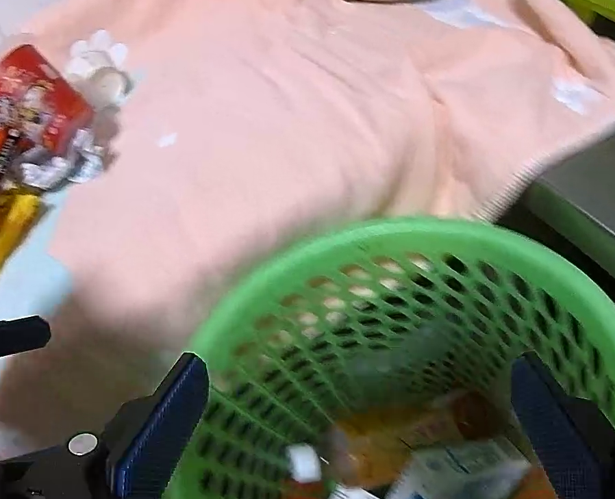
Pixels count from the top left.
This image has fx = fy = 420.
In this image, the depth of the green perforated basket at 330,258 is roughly 10.7 in.
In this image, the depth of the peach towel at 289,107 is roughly 12.4 in.
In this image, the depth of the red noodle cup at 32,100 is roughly 11.7 in.
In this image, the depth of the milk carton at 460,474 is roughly 10.9 in.
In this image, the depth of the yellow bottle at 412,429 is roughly 12.4 in.
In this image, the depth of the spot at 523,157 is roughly 8.9 in.
